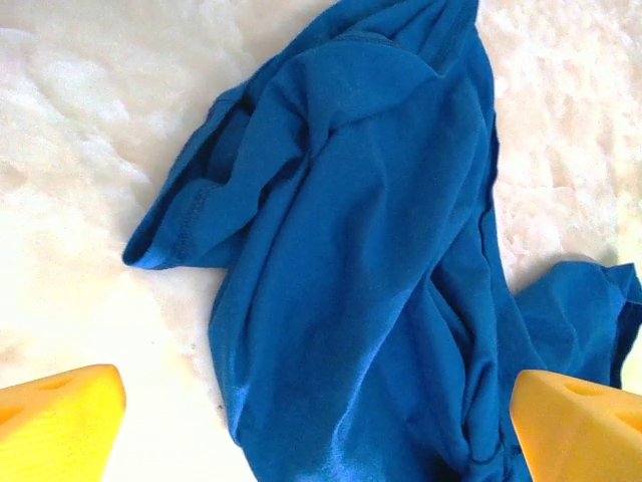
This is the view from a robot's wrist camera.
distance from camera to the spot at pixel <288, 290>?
20.6 centimeters.

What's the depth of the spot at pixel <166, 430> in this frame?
20.9 centimeters.

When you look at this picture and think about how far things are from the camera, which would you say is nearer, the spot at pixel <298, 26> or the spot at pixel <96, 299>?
The spot at pixel <96, 299>.

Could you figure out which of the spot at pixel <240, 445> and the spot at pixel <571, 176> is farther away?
The spot at pixel <571, 176>.

